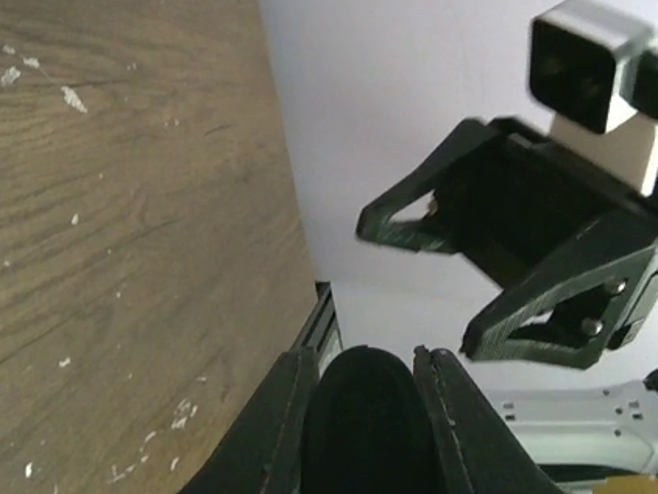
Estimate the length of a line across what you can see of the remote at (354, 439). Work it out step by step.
True size: about 1.4 cm
Edge pixels: (303, 439), (432, 439)
Size in the image = 432 - 303 = 129 px
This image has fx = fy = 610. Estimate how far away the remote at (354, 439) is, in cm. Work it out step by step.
Distance = focal length * true size / size in the image = 610 * 1.4 / 129 = 6.6 cm
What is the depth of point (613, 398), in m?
0.52
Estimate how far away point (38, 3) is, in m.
0.34
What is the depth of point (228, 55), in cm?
62.0
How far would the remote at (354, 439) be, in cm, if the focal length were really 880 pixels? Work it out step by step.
Distance = focal length * true size / size in the image = 880 * 1.4 / 129 = 9.6 cm
